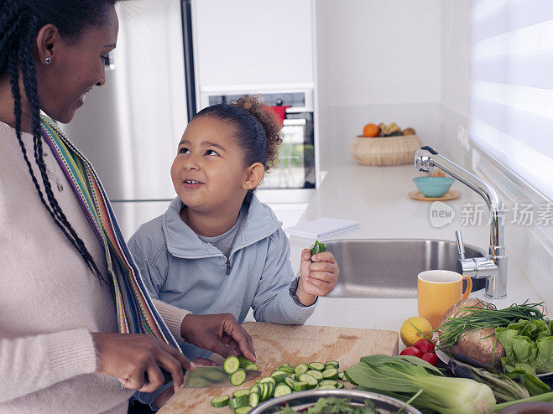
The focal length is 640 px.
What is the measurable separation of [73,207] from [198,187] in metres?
0.35

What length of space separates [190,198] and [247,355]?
0.37m

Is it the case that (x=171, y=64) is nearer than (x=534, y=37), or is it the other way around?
(x=534, y=37)

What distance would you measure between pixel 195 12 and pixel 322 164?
106cm

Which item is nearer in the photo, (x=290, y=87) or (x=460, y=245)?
(x=460, y=245)

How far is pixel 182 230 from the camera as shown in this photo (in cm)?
127

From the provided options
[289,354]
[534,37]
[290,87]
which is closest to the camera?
[289,354]

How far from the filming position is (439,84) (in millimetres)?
3781

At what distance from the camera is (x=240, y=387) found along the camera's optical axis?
0.94 m

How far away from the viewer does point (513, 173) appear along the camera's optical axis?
5.96 feet

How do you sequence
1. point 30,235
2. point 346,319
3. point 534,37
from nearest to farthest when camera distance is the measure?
point 30,235
point 346,319
point 534,37

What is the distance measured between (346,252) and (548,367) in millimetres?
1061

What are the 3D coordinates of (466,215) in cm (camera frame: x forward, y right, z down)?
(218, 65, 3)

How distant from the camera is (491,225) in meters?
1.38

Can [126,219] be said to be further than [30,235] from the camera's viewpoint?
Yes

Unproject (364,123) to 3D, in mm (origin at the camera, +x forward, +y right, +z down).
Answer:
(3911, 536, -508)

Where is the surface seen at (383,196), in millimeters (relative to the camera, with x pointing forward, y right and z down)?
(2602, 436, -42)

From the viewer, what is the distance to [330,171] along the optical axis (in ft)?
11.2

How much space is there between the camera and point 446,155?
3.47 m

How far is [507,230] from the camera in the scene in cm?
178

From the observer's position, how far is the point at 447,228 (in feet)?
6.68

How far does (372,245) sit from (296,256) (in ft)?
0.97

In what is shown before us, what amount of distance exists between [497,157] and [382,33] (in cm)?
188
